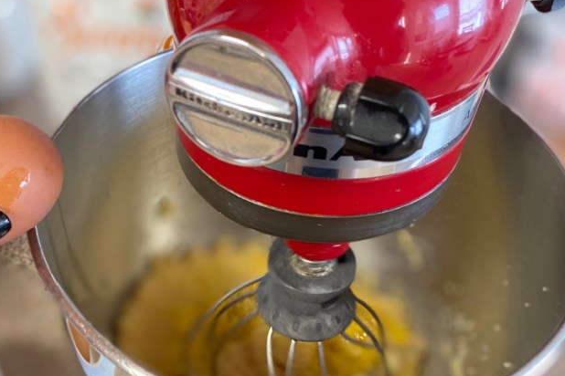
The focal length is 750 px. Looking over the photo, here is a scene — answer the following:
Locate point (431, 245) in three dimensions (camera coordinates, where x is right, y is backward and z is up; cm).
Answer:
(11, -57, -4)

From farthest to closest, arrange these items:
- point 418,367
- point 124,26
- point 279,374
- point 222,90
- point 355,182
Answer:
1. point 124,26
2. point 418,367
3. point 279,374
4. point 355,182
5. point 222,90

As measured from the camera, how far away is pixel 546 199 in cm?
46

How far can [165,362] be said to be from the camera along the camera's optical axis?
21.4 inches

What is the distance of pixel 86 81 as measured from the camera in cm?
82

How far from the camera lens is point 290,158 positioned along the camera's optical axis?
30 centimetres

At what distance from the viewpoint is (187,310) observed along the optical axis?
586 millimetres

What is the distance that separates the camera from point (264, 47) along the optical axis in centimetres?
25

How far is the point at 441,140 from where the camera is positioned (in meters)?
0.32

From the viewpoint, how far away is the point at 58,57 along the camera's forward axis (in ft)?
2.63

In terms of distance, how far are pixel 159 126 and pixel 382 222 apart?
0.20 m

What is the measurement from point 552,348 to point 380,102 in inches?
6.4

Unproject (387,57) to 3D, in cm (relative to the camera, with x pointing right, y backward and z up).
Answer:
(4, -28, 5)

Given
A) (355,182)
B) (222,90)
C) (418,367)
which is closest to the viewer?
(222,90)

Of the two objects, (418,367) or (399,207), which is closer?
(399,207)

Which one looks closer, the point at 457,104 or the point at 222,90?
the point at 222,90

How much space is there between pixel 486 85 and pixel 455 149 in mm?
52

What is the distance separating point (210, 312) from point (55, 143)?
182 mm

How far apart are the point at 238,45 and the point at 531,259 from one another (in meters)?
0.30

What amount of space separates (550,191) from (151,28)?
1.55 feet

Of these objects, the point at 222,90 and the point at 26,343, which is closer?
the point at 222,90

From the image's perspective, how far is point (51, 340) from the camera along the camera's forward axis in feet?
2.02

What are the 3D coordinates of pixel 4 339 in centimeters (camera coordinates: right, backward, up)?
(-24, -61, -13)
